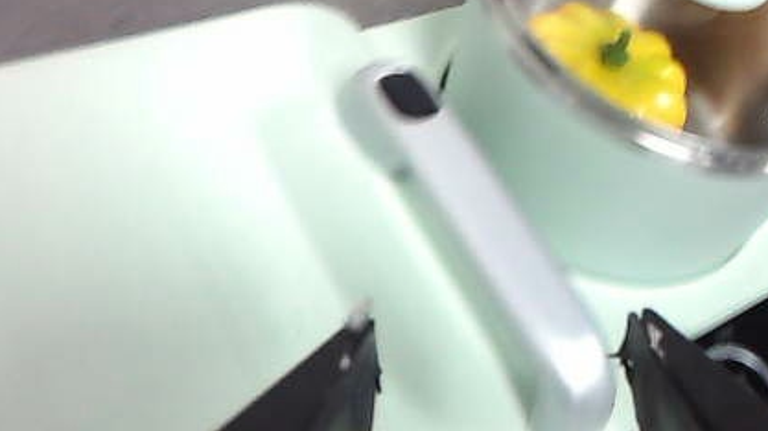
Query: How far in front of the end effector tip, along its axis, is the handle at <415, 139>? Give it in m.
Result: ~0.141 metres
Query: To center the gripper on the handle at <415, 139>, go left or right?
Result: left
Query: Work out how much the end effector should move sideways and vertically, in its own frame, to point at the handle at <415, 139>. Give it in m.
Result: left 0.029 metres, then down 0.021 metres
